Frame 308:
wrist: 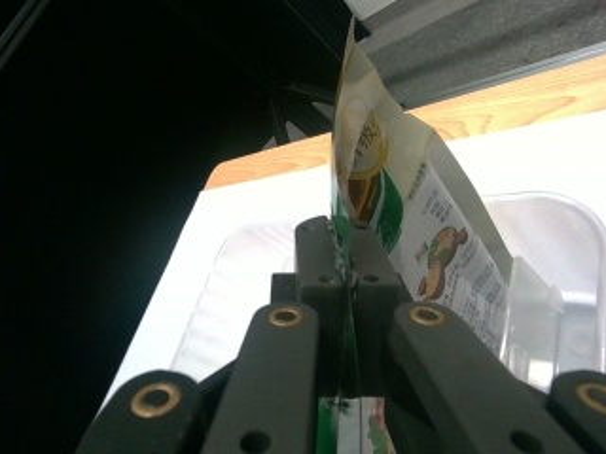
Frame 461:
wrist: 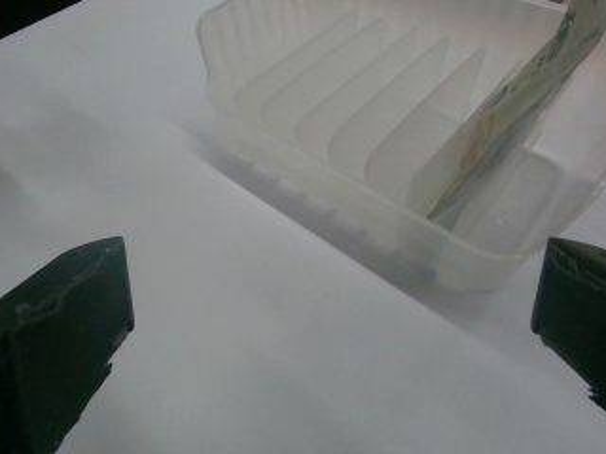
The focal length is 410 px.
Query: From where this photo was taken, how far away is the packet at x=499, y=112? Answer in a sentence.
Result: Relative to the camera, the packet at x=499, y=112 sits at a depth of 0.188m.
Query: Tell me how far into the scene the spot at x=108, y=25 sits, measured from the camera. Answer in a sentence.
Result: Along the camera's viewing axis, the spot at x=108, y=25 is 0.433m out.
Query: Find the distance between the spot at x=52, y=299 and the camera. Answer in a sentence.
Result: The range from the camera to the spot at x=52, y=299 is 0.062m.
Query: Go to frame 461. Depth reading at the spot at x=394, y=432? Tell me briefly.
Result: The depth of the spot at x=394, y=432 is 0.198m.
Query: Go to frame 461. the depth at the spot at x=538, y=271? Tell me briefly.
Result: The scene depth at the spot at x=538, y=271 is 0.239m.
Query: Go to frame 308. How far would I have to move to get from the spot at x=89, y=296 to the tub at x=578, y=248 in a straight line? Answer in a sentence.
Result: A straight line from the spot at x=89, y=296 to the tub at x=578, y=248 would be 1.168m long.
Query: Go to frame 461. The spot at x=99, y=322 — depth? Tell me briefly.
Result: The spot at x=99, y=322 lies at roughly 0.073m from the camera.
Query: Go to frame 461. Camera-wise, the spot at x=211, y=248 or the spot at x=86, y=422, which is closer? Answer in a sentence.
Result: Of the spot at x=211, y=248 and the spot at x=86, y=422, nearest the camera position is the spot at x=86, y=422.
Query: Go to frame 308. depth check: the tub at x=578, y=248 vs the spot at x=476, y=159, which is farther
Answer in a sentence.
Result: Measured from the camera, the farther of the tub at x=578, y=248 and the spot at x=476, y=159 is the spot at x=476, y=159.
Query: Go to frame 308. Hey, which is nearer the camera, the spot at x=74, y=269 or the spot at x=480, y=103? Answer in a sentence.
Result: Measured from the camera, the closer of the spot at x=74, y=269 and the spot at x=480, y=103 is the spot at x=480, y=103.
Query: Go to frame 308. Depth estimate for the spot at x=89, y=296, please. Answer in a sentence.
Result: Seen from the camera, the spot at x=89, y=296 lies at a depth of 1.092m.
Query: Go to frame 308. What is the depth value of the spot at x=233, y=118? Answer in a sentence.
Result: The spot at x=233, y=118 has a depth from the camera of 1.398m.
